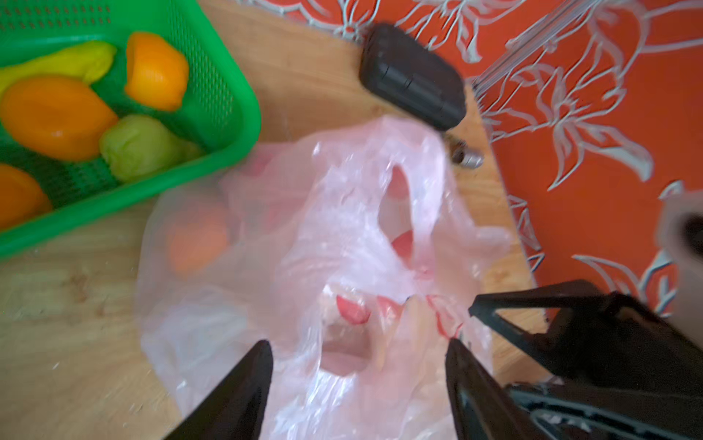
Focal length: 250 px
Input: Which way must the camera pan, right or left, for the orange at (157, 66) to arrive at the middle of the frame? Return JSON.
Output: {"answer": "left"}
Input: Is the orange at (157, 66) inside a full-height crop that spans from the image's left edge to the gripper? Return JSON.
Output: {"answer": "yes"}
